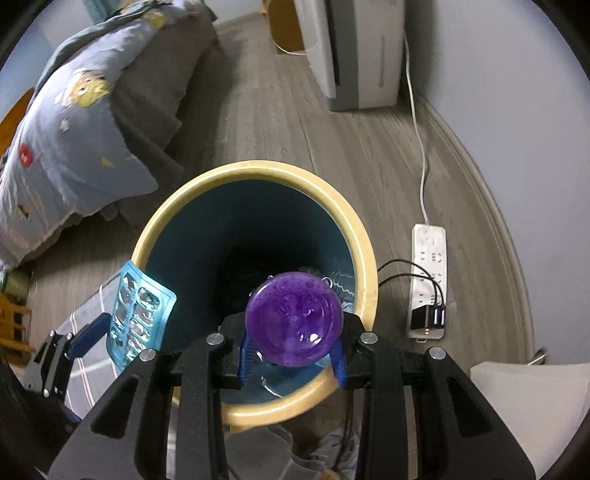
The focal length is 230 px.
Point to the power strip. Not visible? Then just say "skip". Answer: (426, 284)
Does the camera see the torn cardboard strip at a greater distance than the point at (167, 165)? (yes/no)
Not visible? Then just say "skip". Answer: skip
